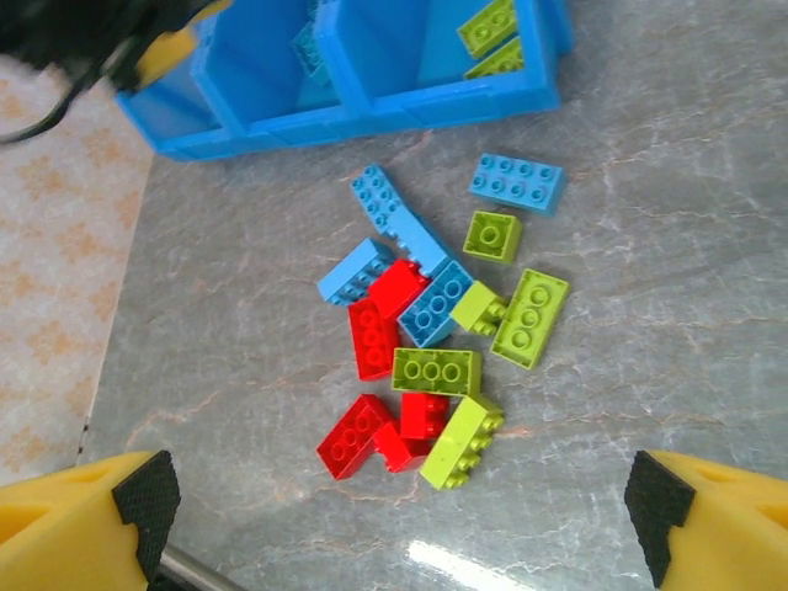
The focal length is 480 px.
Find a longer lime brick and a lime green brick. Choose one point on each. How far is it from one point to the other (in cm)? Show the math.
Longer lime brick: at (445, 372), depth ≈ 34.5 cm
Lime green brick: at (534, 308), depth ≈ 33.3 cm
Difference in the image plane ≈ 7.7 cm
Depth difference = 34.5 - 33.3 = 1.2 cm
Distance = √(difference in the image plane² + depth difference²) = √(7.7² + 1.2²) = 7.8 cm
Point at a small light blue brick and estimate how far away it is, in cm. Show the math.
Pixel: (507, 181)
Opposite edges: (475, 172), (561, 193)
Span in the image = √((561 - 475)² + (193 - 172)²) = 89 px
Physical span ≈ 6.6 cm
Distance = focal length · physical span / span in the image = 480 · 6.6 / 89 = 35.6 cm
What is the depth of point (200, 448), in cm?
49.9
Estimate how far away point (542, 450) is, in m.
0.32
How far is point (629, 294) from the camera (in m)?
0.31
